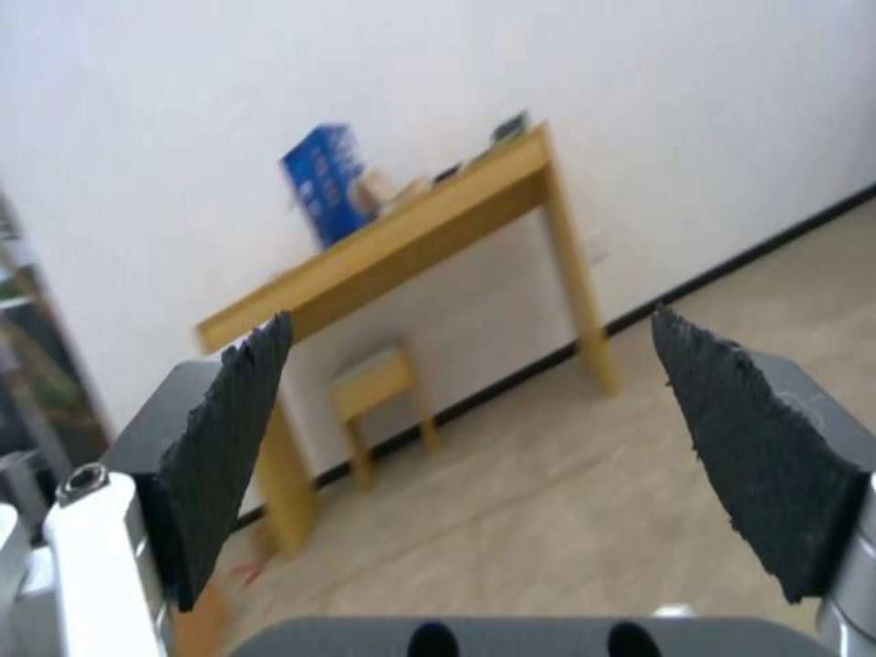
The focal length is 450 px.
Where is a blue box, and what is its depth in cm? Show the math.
Pixel: (324, 167)
Opposite edges: (298, 197), (363, 169)
Apparent size = sqrt((363 - 298)^2 + (197 - 169)^2) = 71 px
Physical size: about 25.4 cm
Distance from the camera = focal length * physical size / apparent size = 450 * 25.4 / 71 = 161.0 cm
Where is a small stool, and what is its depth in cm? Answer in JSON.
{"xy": [381, 377], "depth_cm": 185.8}
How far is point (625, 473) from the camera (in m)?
1.183
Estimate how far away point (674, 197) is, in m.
1.831
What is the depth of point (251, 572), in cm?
175.9
